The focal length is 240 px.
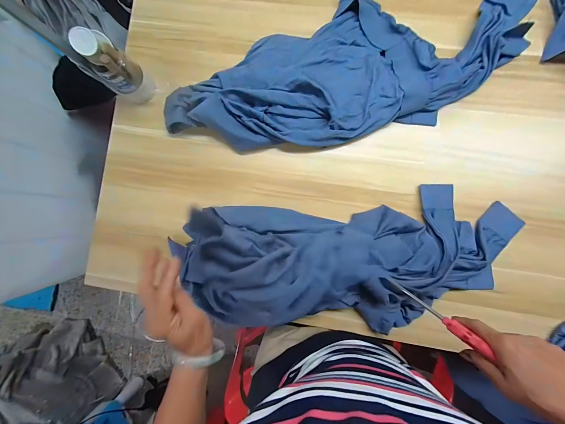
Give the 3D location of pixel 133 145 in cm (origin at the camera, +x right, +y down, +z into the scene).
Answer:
(-37.6, -16.7, 61.0)

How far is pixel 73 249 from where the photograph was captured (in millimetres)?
1006

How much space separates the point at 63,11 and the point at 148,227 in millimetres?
779

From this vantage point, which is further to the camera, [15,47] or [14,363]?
[14,363]

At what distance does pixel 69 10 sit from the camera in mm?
766

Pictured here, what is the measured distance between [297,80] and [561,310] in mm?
777

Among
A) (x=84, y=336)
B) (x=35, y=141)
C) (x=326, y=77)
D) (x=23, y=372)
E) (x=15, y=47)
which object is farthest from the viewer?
(x=84, y=336)

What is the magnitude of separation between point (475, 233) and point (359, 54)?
473mm

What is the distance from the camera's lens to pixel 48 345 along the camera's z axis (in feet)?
3.906

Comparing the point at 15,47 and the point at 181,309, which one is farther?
the point at 15,47

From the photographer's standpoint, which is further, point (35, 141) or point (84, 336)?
point (84, 336)

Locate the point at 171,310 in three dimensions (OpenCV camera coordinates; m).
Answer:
(-0.135, 0.120, 0.293)

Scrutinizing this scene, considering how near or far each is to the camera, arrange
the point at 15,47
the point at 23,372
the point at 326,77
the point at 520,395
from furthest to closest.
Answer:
the point at 23,372
the point at 15,47
the point at 326,77
the point at 520,395

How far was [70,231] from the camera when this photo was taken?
0.991 metres

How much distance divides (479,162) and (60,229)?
1376 millimetres

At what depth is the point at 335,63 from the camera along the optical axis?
1.719ft

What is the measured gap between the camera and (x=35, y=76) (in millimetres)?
810

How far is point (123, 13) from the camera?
0.712 m

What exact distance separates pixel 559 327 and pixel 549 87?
1.705 feet

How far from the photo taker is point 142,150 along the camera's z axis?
0.615 m

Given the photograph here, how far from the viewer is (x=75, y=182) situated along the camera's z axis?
101.5 centimetres

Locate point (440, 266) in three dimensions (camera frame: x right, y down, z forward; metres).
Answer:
(0.335, 0.115, 0.512)

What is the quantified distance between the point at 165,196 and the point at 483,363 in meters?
0.688
